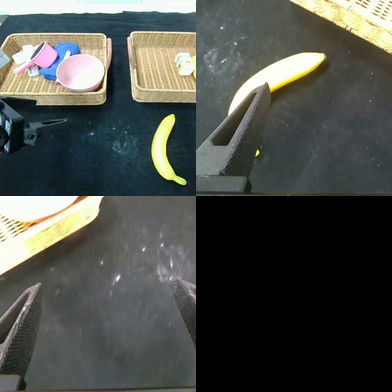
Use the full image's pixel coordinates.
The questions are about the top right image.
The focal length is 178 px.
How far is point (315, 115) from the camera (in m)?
0.267
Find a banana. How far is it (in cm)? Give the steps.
Location: (276, 76)
Opposite edges: (233, 98), (321, 52)
Apparent span = √((321 - 233)² + (98 - 52)²) = 99 px
True span ≈ 14.7 cm
Distance = focal length · true span / apparent span = 178 · 14.7 / 99 = 26.4 cm
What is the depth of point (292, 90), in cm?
27.5
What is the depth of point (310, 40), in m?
0.275
